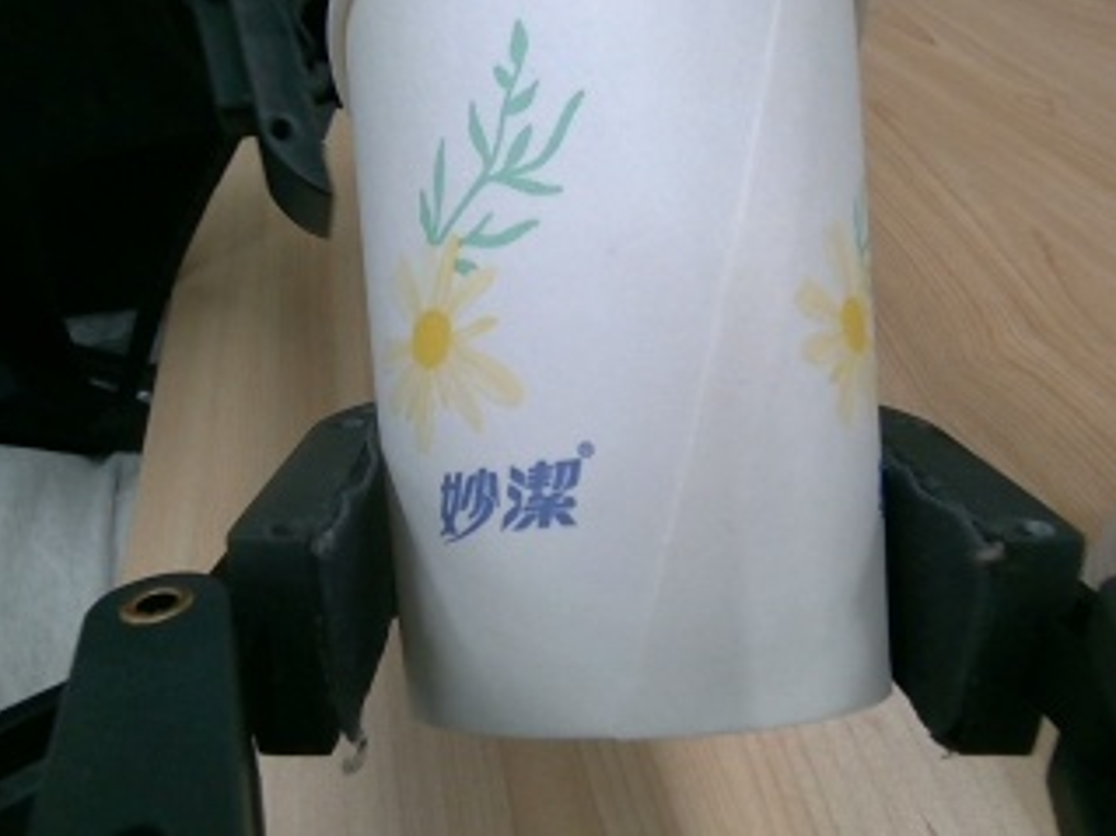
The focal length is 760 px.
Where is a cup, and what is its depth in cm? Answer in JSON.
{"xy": [627, 365], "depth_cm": 6.9}
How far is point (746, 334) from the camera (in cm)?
6.9
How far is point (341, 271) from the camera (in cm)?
35.3
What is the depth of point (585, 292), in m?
0.07
